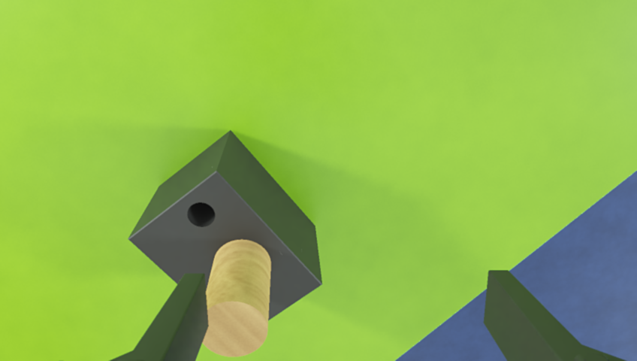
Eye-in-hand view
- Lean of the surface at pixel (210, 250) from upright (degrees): 90
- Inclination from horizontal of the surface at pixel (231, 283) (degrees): 90
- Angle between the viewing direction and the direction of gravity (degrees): 23
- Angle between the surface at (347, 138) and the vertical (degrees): 90
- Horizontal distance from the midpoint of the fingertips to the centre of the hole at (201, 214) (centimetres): 6
